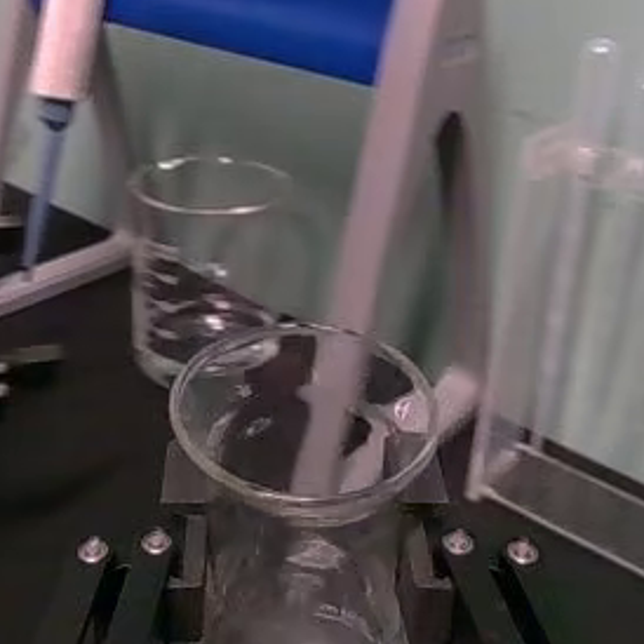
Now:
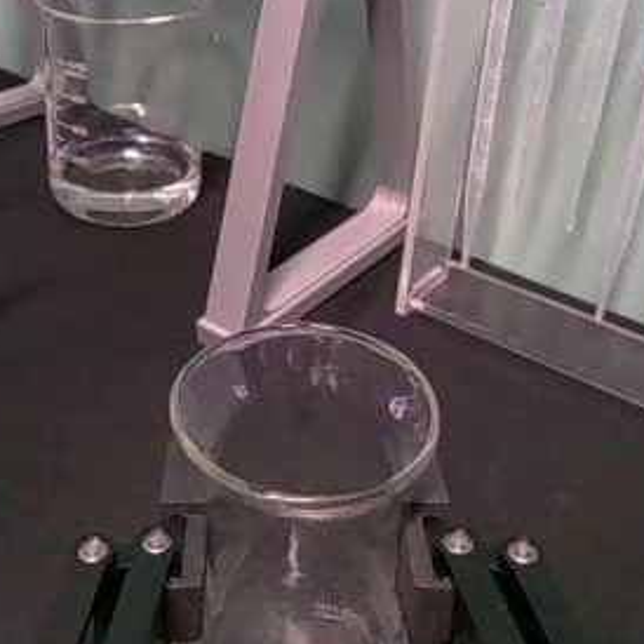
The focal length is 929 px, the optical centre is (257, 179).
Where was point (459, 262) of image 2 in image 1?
[530, 445]
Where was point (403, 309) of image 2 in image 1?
[474, 494]
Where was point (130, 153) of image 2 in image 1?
[211, 320]
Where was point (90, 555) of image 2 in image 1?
on the gripper
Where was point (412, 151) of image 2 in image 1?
[484, 338]
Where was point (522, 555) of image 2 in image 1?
on the gripper
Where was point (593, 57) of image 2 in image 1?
out of view
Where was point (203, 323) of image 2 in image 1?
hidden
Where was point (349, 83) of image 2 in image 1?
[420, 263]
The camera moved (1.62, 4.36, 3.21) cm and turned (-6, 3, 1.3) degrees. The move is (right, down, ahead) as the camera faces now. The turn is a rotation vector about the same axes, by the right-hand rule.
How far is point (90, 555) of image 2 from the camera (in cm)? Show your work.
In image 1: it moves with the camera, so can't triangulate
Depth by eye: about 13.8 cm
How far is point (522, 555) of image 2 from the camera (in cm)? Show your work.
In image 1: it moves with the camera, so can't triangulate
Depth by eye: about 13.9 cm
